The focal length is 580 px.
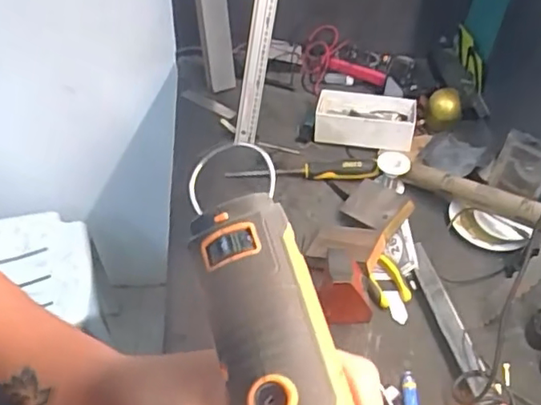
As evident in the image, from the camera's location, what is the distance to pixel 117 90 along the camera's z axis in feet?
4.415

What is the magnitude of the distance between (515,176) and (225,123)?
0.526 metres

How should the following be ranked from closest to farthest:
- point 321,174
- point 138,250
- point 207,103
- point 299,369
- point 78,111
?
point 299,369, point 321,174, point 207,103, point 78,111, point 138,250

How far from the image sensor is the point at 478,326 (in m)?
0.806

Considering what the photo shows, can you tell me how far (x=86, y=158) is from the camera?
1428 millimetres

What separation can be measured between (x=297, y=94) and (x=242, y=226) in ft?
3.143

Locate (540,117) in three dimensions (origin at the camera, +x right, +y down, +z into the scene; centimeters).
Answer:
(43.6, -13.7, 93.2)

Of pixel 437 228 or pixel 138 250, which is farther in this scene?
pixel 138 250

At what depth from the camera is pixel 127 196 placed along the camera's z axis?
1.483 metres

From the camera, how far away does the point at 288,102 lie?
117.5 centimetres

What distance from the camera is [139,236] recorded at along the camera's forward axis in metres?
1.518

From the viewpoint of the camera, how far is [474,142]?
3.476 feet

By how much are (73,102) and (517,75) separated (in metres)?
0.925

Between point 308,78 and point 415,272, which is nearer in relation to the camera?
point 415,272

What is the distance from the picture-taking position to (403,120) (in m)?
1.070

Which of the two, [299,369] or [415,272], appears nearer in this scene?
[299,369]

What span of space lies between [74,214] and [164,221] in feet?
0.707

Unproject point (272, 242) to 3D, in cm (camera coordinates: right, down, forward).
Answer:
(0.1, 1.7, 24.2)

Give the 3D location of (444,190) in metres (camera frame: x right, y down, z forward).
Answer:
(0.278, -0.019, 0.921)

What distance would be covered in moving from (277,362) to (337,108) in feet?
3.029

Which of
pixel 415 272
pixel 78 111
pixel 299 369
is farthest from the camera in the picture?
pixel 78 111

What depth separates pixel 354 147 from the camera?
106.0cm

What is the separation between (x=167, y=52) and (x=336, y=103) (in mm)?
389
